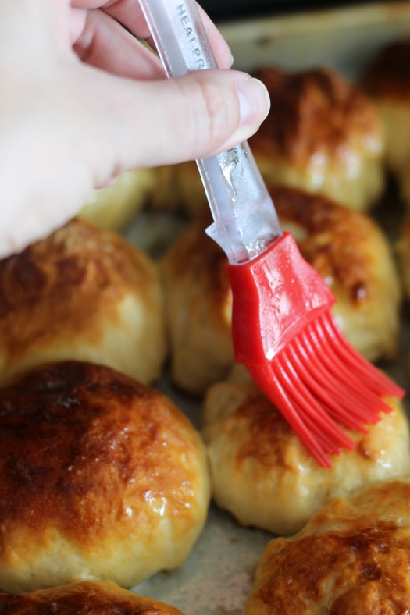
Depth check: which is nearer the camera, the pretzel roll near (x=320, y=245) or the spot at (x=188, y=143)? the spot at (x=188, y=143)
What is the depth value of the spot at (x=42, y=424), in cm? 37.9 cm
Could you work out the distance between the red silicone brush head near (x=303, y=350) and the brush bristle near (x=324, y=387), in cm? 1.4 cm
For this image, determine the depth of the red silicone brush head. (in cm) 37.6 cm
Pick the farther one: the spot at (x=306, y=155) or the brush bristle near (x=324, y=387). the spot at (x=306, y=155)
